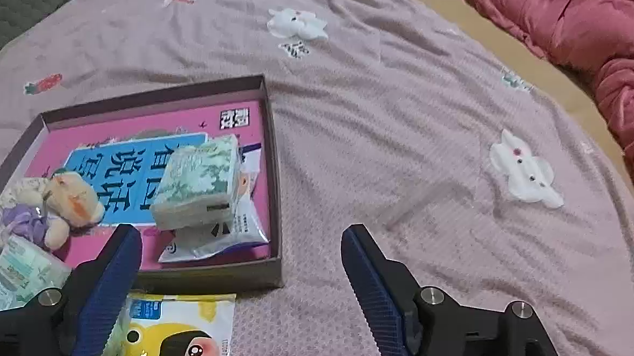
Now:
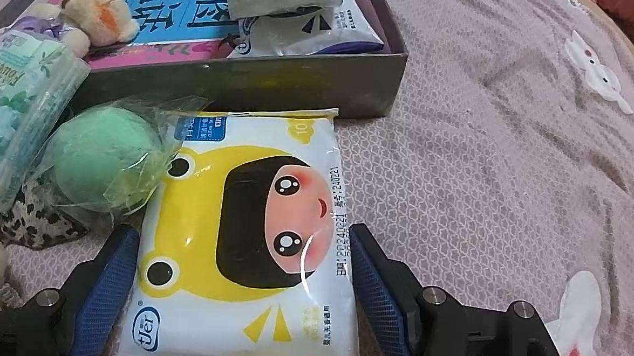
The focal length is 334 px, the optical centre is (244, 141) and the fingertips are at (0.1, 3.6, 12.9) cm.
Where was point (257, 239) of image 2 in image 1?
out of view
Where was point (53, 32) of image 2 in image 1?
[41, 222]
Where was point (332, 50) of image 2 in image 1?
[230, 251]
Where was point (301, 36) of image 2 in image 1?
[210, 239]
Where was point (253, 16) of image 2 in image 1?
[173, 229]
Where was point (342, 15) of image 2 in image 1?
[239, 220]
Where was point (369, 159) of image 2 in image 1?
[259, 325]
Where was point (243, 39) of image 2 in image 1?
[171, 242]
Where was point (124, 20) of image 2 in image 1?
[92, 206]
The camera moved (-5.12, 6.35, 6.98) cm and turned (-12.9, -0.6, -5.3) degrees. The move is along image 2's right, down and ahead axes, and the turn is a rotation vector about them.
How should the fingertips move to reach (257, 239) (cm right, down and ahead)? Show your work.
Match in image 1: out of view, so can't triangulate
Depth ≈ 10.5 cm
Right of the camera = (x - centre x) * depth / focal length = (257 - 244) * 10.5 / 334 = 0.4 cm
Down from the camera = (y - centre y) * depth / focal length = (239 - 141) * 10.5 / 334 = 3.1 cm
From the fingertips = (right, down, depth) - fingertips = (0.4, 3.1, 10.5) - (0.1, 3.6, 12.9) = (0.3, -0.5, -2.4) cm
Between the fingers? maybe
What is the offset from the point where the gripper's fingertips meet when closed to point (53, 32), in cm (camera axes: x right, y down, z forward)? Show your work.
Match in image 1: (41, 222)
Lens distortion: too large to triangulate
Depth ≈ 17.1 cm
Right of the camera ≈ -11.6 cm
Down from the camera ≈ -6.7 cm
From the fingertips = (right, down, depth) - fingertips = (-11.6, -6.7, 17.1) - (0.1, 3.6, 12.9) = (-11.7, -10.3, 4.2) cm
Between the fingers? no
